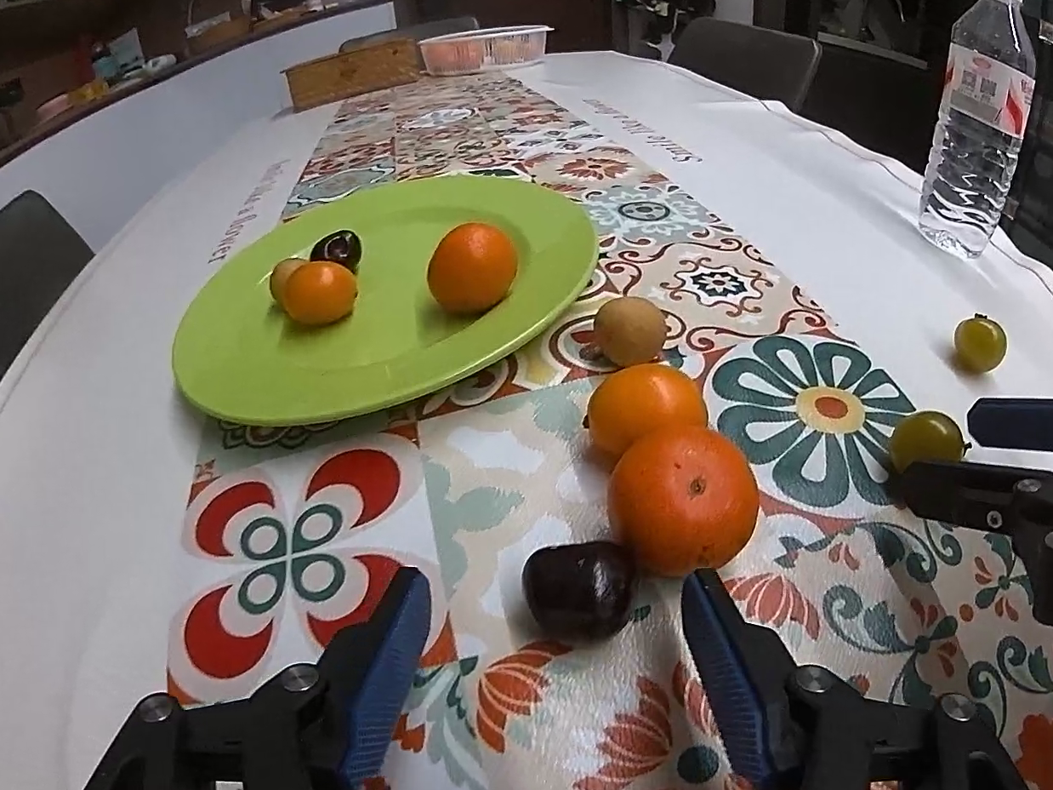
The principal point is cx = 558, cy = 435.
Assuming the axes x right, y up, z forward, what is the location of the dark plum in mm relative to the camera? [6, -34, 120]
